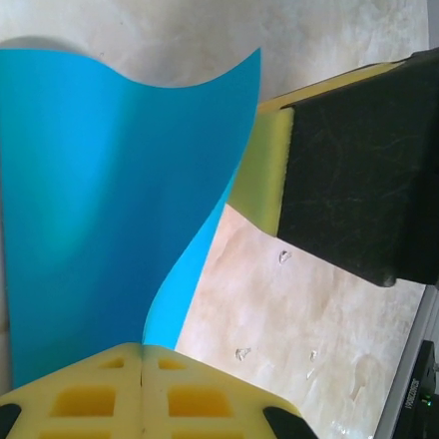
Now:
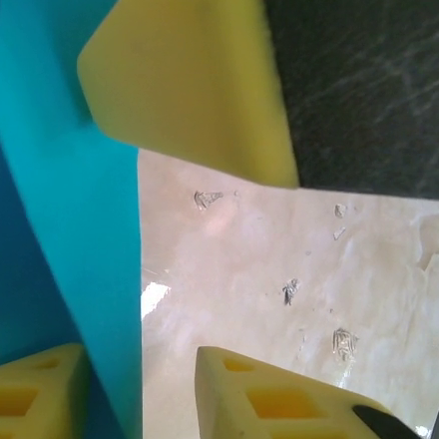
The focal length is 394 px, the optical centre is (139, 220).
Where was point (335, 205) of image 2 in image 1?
[311, 351]
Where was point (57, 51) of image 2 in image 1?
moved
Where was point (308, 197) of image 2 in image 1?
[297, 346]
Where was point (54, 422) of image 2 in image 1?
on the gripper
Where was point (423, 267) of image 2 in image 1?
[353, 398]
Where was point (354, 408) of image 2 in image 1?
on the gripper
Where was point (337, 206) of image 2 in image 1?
[312, 352]
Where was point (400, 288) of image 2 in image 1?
[337, 416]
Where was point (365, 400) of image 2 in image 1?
on the gripper
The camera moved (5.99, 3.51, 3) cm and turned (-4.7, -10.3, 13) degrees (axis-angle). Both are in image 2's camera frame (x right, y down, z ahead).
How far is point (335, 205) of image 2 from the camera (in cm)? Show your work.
Match in image 1: (311, 351)
Lens distortion: small
Without the rotation = (311, 351) rotated by (4.7, 10.3, -13) degrees = (423, 275)
Disparity in x = 423 - 335 = 88 px
Pixels from centre = 423 - 139 = 284 px
Depth = (focal length * move right - pixels from centre * move ahead) / disparity = (394 * 5.99 - 284 * 3) / 88 = (2360.06 - 852) / 88 = 1508.06 / 88 = 17.1 cm
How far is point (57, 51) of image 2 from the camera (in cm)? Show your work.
Match in image 1: it moved, so can't triangulate
Estimated depth ≈ 8.1 cm
